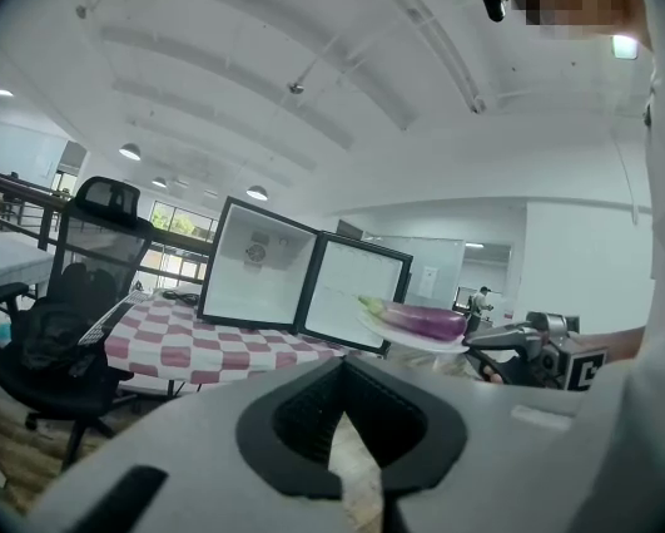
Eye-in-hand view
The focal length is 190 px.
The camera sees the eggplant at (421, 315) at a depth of 24 cm.
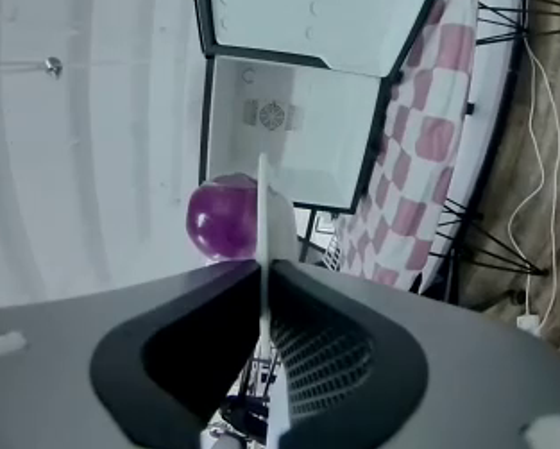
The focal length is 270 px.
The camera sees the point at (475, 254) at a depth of 123 cm.
